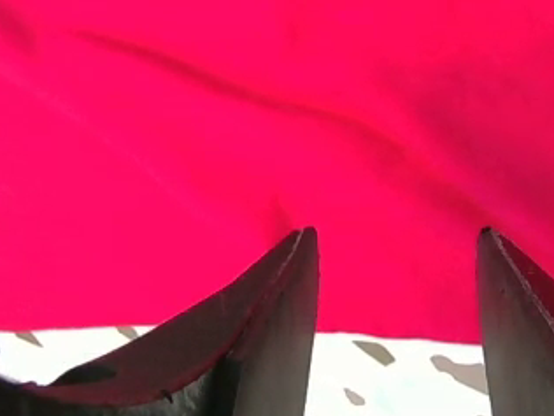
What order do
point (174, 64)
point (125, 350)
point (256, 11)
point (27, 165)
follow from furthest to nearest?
point (27, 165)
point (174, 64)
point (256, 11)
point (125, 350)

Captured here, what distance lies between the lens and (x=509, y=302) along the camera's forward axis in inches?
4.03

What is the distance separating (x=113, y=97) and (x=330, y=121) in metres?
0.094

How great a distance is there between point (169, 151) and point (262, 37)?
0.063 metres

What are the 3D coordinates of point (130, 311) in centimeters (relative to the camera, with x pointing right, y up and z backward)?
(-6.4, -4.6, -32.7)

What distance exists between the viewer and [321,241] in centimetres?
27.0

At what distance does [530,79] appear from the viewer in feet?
0.705

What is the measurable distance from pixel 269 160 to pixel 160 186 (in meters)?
0.054

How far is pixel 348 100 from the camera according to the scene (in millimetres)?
246

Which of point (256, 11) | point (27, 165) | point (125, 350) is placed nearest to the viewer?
point (125, 350)

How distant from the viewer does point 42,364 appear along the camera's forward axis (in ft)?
1.202

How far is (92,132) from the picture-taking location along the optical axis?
11.82 inches

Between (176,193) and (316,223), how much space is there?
62 mm

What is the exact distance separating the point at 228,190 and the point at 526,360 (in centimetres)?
20.2

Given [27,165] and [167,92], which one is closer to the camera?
[167,92]

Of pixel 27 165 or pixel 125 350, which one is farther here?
pixel 27 165

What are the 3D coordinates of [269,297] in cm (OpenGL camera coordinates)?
(-0.1, -1.3, -10.4)

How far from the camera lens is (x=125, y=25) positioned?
28.0 cm

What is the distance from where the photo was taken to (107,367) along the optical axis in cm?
8.1

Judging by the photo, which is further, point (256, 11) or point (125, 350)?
point (256, 11)

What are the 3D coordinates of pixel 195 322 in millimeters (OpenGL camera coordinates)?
(-11, -15, -97)

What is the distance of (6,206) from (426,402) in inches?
8.27

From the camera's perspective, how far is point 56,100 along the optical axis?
30.3 cm
